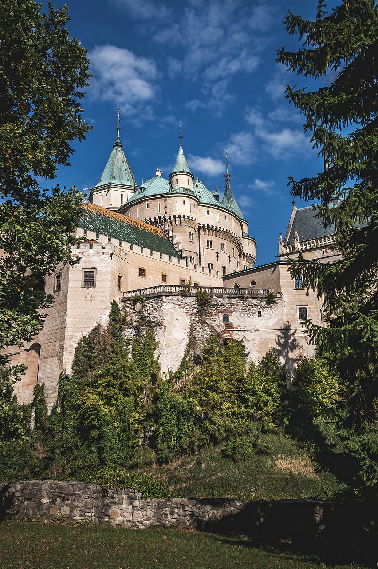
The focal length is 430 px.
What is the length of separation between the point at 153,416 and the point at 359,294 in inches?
582

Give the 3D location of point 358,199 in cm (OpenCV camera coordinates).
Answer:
(423, -212, 1084)

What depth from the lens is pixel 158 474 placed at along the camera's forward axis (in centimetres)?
2075

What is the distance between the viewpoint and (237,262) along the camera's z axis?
5566 centimetres

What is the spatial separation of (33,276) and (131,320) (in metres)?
14.6

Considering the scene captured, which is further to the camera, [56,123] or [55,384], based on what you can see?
[55,384]

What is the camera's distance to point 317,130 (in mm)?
11867

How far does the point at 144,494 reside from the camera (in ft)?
46.2

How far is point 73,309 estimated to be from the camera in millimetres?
27391

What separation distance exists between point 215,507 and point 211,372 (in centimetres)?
1161

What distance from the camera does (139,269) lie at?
34500 millimetres

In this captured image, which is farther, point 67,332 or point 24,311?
point 67,332

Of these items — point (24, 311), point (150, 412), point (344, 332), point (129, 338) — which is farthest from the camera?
point (129, 338)

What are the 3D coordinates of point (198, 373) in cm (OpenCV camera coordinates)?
(56, 521, 2556)

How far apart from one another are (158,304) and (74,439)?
30.9 feet

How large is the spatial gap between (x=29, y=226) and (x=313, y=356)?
69.6 ft

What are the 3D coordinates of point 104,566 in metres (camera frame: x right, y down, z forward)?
(-1.96, 6.49, 10.02)

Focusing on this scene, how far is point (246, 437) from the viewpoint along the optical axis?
72.6ft

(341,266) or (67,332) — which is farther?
(67,332)

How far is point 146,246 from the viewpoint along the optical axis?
38594 millimetres

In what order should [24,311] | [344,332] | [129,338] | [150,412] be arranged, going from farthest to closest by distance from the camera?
[129,338] → [150,412] → [24,311] → [344,332]

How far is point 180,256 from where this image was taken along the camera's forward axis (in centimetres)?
4253

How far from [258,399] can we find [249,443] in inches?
112
